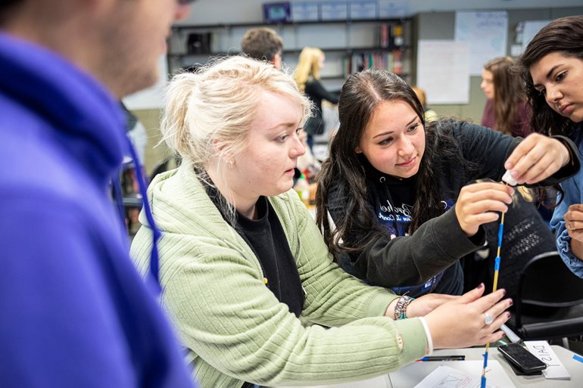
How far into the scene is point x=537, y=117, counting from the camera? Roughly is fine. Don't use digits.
One hundred sixty-nine centimetres
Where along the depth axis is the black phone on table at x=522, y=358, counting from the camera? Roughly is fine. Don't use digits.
One hundred forty-eight centimetres
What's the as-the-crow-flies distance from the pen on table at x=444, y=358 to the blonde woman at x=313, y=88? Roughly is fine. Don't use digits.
Two hundred fifty-nine centimetres
